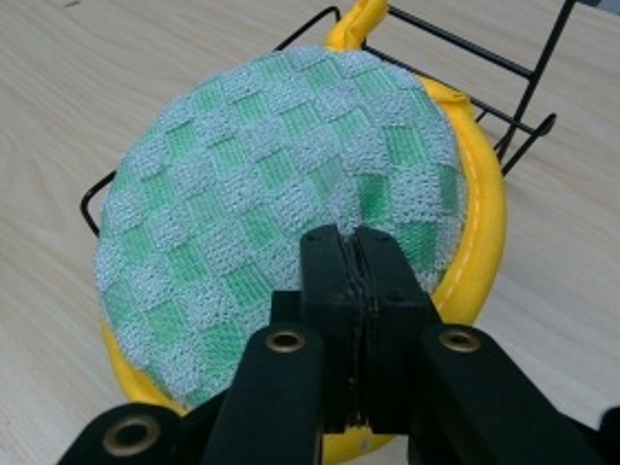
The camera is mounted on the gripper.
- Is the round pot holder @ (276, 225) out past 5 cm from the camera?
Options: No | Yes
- Yes
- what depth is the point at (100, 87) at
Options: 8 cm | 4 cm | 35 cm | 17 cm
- 35 cm
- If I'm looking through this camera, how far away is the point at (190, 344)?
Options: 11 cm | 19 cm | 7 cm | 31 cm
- 11 cm
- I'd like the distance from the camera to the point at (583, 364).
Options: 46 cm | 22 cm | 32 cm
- 22 cm
